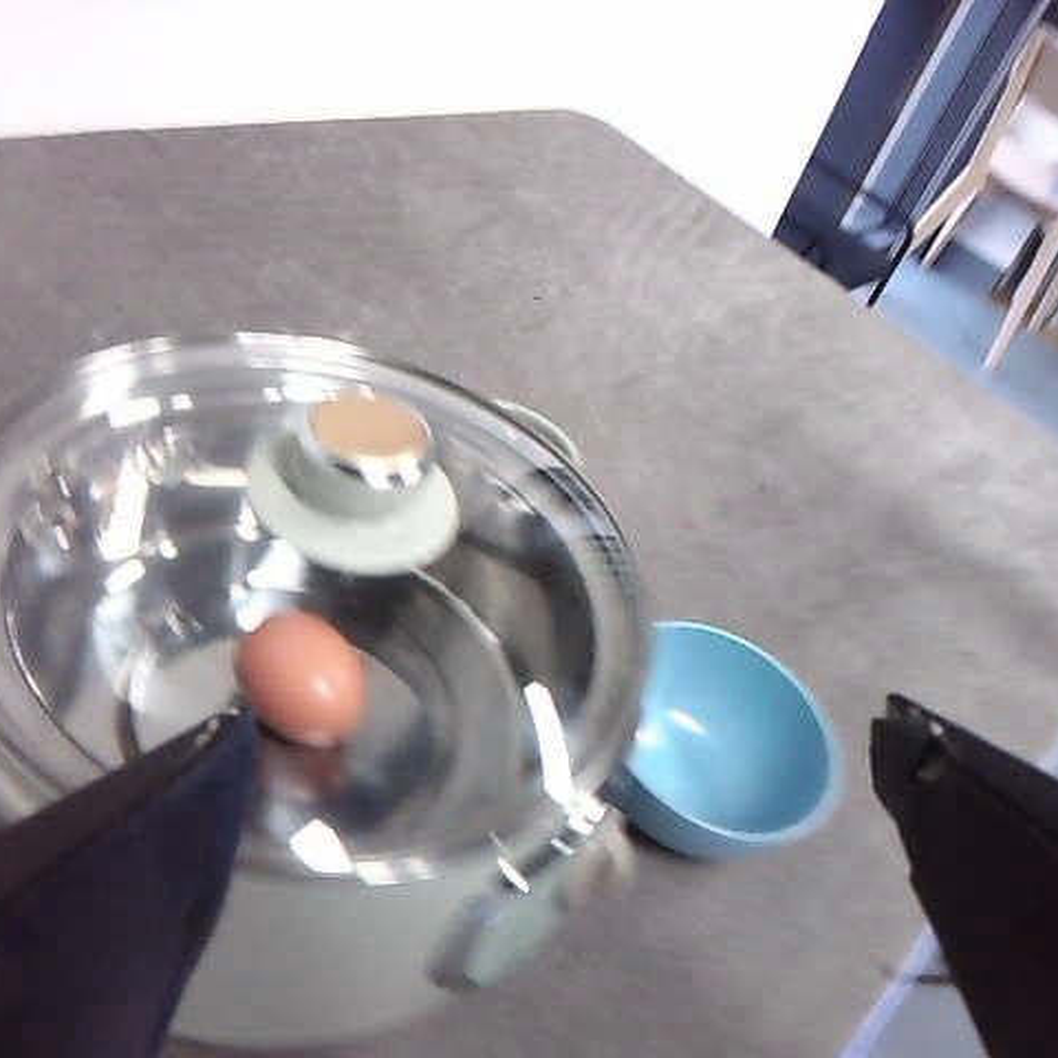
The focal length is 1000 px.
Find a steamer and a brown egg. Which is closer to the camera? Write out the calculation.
Steamer: pixel (355, 970), depth ≈ 30.7 cm
Brown egg: pixel (303, 677), depth ≈ 37.9 cm
Depths: 30.7 < 37.9
Closer to the camera: steamer
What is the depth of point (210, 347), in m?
0.406
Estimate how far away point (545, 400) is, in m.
0.704
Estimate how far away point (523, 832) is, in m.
0.306
